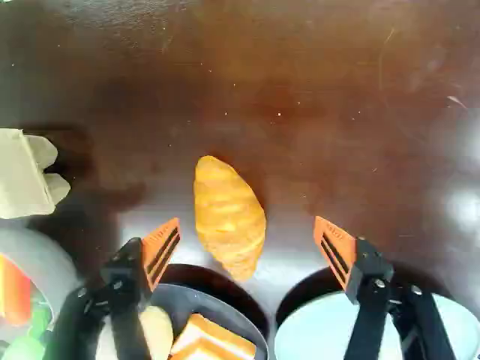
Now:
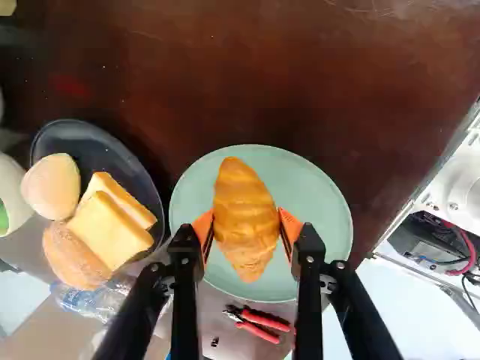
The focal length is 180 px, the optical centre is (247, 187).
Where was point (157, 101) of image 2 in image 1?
hidden
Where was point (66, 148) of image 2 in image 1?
[151, 298]
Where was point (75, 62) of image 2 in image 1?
hidden
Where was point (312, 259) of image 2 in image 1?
on the gripper
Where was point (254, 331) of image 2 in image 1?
out of view
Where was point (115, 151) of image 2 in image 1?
[205, 297]
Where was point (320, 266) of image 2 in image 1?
on the gripper
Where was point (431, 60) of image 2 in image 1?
out of view
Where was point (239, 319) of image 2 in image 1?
out of view
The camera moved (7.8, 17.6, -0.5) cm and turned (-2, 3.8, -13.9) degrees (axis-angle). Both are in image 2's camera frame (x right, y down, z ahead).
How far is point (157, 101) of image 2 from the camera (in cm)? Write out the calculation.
In image 1: hidden, so can't triangulate
Estimated depth ≈ 22.5 cm
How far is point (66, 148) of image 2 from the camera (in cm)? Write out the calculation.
In image 1: (151, 298)
Lens distortion: small
Corrected for the turn = (151, 298) rotated by (2, -3.8, 13.9) degrees = (113, 266)
Parallax in y = 266 − 148 = 118 px
Pixels from centre = 266 − 187 = 79 px
Depth = (focal length × move down − pixels from centre × move ahead) ÷ parallax = (180 × 17.6 − 79 × (-0.5)) ÷ 118 = (3168 − (-39.5)) ÷ 118 = 3207.5 ÷ 118 = 27.2 cm
